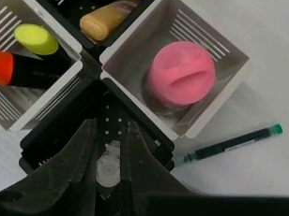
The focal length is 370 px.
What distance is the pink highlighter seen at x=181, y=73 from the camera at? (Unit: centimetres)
Its depth is about 22.7cm.
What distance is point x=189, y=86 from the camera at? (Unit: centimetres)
Its depth is about 23.5cm.
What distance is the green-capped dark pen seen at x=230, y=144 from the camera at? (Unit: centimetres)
Its depth is about 35.7cm.
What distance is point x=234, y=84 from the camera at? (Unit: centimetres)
Its depth is about 25.8cm.
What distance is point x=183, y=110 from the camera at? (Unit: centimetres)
Its depth is about 28.6cm.
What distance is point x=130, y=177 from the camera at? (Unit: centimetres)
Its depth is about 8.9cm.
